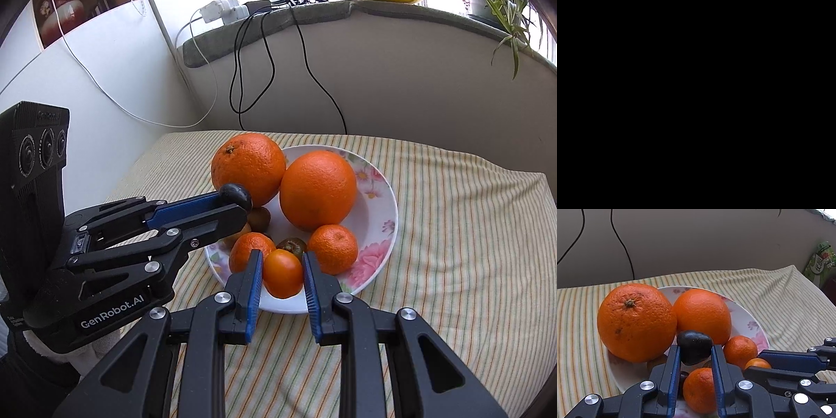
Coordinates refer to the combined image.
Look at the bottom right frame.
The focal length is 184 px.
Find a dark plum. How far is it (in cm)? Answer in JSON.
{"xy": [694, 346], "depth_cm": 12.0}
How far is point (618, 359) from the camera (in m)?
0.158
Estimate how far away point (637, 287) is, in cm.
15.4
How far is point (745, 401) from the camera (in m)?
0.071
